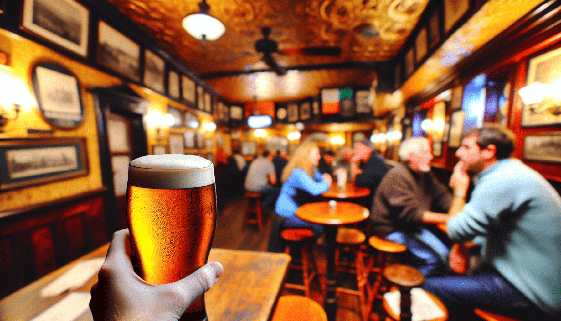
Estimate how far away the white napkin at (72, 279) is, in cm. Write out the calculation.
Edges: (46, 297), (101, 257)
Physical size ≈ 26.7 cm
Apparent size = sqrt((101 - 46)^2 + (297 - 257)^2) = 68 px
Focal length ≈ 200 px
Depth = focal length * physical size / apparent size = 200 * 26.7 / 68 = 78.5 cm
